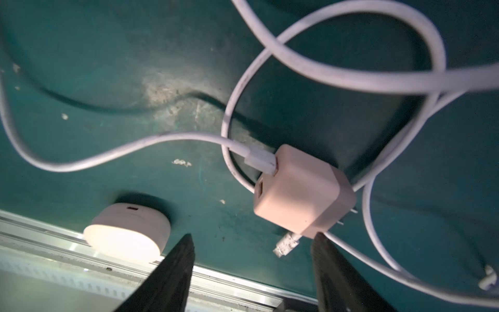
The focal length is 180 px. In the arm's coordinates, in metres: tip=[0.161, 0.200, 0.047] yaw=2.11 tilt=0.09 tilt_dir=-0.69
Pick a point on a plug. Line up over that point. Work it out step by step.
Plug: pixel (305, 196)
Where the gripper would land: (255, 196)
Error right in the picture ≈ 0.028 m
Error up in the picture ≈ 0.025 m
Picture right, in the arm's axes = (cos(yaw), sin(yaw)) = (cos(2.11), sin(2.11)) = (-0.513, 0.858)
Picture up, in the arm's axes = (-sin(yaw), cos(yaw)) = (-0.858, -0.513)
Move = error right × picture right + error up × picture up = 0.028 × (-0.513, 0.858) + 0.025 × (-0.858, -0.513) = (-0.036, 0.011) m
Target = tip + move = (0.161, 0.200) + (-0.036, 0.011) = (0.125, 0.211) m
Length of the move = √((-0.036)² + 0.011²) = 0.038 m
Lined up already (within 0.02 m)? 0.038 ≥ 0.02, so no
